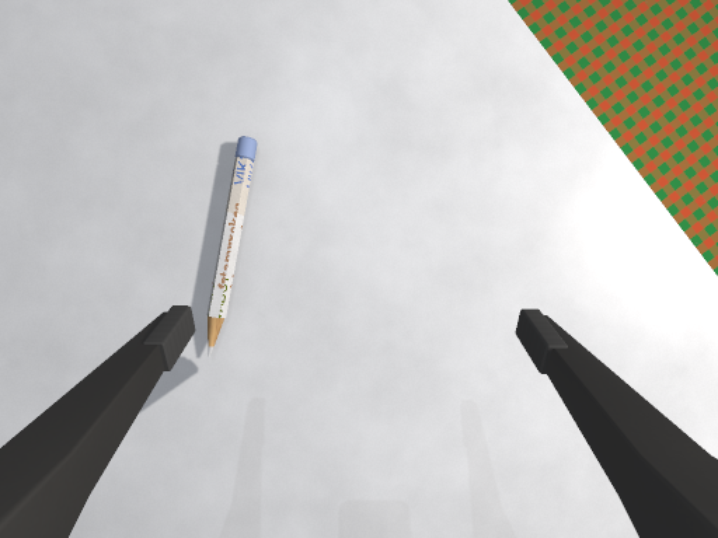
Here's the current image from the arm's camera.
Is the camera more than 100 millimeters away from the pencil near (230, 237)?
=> Yep.
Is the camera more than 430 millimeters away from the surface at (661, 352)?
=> Nope.
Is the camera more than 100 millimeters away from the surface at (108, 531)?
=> Yep.
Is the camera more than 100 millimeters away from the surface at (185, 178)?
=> Yep.
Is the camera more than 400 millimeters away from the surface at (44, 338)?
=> Nope.
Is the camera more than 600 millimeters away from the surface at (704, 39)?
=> Yep.
